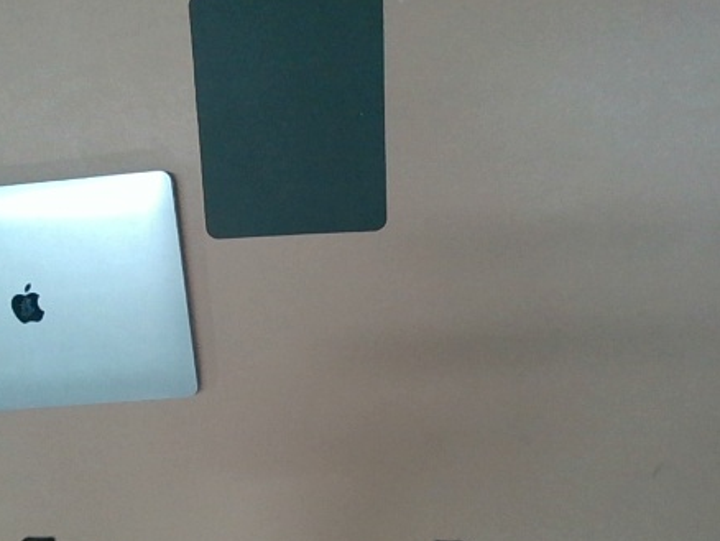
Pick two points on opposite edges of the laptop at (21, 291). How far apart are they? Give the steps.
True size: about 21.0 cm
Edge pixels: (11, 186), (32, 406)
Apparent size = sqrt((32 - 11)^2 + (406 - 186)^2) = 221 px
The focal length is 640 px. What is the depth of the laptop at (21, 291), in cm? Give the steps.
Distance = focal length * true size / apparent size = 640 * 21.0 / 221 = 60.8 cm
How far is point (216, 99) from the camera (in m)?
0.556
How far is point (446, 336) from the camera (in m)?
0.604
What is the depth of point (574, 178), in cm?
56.7
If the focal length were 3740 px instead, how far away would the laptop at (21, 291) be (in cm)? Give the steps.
Distance = focal length * true size / apparent size = 3740 * 21.0 / 221 = 355.4 cm
